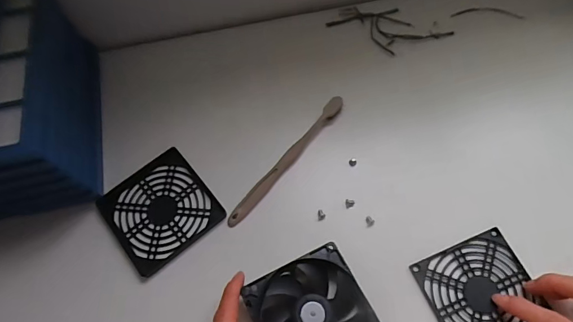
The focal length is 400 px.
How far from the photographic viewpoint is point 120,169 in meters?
0.418

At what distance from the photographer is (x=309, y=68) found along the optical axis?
1.509 ft

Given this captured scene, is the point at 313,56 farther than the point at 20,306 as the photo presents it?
No

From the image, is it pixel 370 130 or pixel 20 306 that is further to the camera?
pixel 20 306

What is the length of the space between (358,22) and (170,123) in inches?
9.90

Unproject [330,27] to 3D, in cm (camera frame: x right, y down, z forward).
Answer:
(5.2, -16.0, 47.6)

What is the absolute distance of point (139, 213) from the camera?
15.91 inches

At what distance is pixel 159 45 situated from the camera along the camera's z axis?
46.7 centimetres

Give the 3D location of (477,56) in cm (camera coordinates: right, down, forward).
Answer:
(22.2, -12.1, 46.2)

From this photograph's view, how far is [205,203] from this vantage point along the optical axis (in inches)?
15.84

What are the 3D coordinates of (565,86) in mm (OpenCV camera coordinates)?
(320, -85, 457)

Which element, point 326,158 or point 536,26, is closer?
point 326,158

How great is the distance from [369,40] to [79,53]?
32.5 cm

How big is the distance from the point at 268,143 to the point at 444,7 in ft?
0.897

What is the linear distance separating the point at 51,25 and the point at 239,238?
0.276 meters

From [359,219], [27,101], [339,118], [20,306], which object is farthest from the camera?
[20,306]

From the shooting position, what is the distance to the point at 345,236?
380 millimetres

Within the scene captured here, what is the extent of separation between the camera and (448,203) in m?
0.401

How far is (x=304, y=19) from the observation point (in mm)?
486

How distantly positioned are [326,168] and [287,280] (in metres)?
0.118

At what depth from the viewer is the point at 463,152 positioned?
431mm

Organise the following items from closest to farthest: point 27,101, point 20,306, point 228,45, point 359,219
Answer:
point 27,101, point 359,219, point 228,45, point 20,306

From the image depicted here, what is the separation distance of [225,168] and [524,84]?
1.145ft
